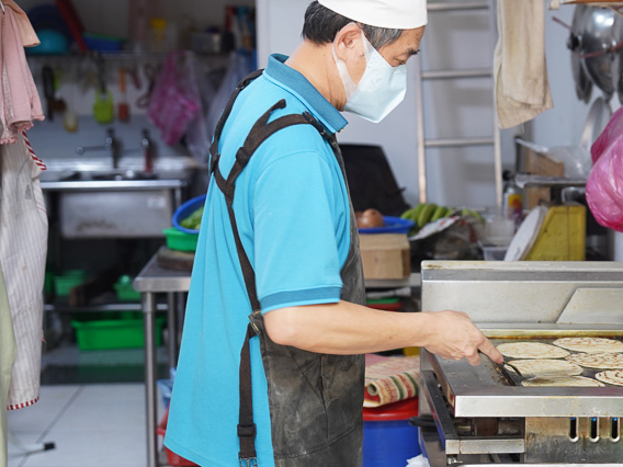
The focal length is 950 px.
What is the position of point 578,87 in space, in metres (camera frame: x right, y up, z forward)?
(1.01, 0.56, 3.52)

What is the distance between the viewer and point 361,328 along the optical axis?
137 centimetres

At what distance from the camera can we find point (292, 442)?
1.54 m

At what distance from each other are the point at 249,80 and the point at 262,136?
263 millimetres

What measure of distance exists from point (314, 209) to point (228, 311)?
28cm

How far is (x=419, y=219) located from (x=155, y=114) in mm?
2746

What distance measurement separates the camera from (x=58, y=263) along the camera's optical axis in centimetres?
596

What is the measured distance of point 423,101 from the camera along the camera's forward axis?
4.64m

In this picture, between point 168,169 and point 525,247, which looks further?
point 168,169

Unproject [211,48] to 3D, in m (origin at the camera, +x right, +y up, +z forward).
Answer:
(-0.62, 1.16, 5.97)

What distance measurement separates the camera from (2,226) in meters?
2.43

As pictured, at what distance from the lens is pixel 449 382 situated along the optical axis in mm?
1560

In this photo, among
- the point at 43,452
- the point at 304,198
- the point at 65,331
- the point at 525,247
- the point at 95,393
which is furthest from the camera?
the point at 65,331

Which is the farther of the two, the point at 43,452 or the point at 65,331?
the point at 65,331

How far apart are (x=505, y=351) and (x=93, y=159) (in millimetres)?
4811

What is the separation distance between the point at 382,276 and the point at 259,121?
5.19 feet

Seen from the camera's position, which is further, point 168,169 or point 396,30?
point 168,169

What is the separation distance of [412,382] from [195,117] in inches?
151

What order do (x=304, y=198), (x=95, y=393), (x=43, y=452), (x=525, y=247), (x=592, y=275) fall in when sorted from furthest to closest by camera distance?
1. (x=95, y=393)
2. (x=43, y=452)
3. (x=525, y=247)
4. (x=592, y=275)
5. (x=304, y=198)

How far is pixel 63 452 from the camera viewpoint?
3.86 metres

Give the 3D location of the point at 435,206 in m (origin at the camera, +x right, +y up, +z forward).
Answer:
(0.50, 0.11, 3.82)

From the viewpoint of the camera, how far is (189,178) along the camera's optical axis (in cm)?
588

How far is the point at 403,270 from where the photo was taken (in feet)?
9.66
